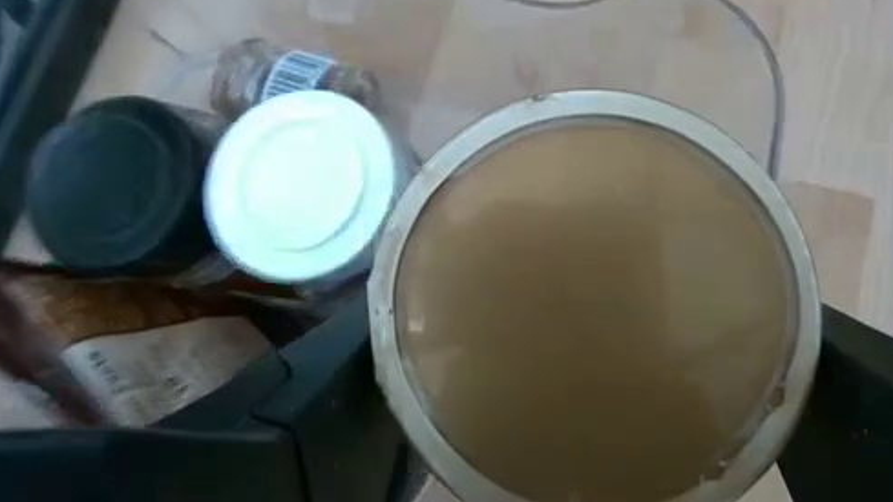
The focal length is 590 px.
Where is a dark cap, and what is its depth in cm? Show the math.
Position in the image: (115, 188)
Edges: (112, 97), (121, 272)
Apparent span = √((121 - 112)² + (272 - 97)²) = 175 px
Actual span ≈ 4.4 cm
Depth = focal length × actual span / apparent span = 590 × 4.4 / 175 = 14.8 cm
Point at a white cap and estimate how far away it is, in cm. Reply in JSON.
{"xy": [298, 187], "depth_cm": 13.3}
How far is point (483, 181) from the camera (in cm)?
8.1
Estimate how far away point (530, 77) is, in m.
0.252
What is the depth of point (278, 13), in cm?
27.1
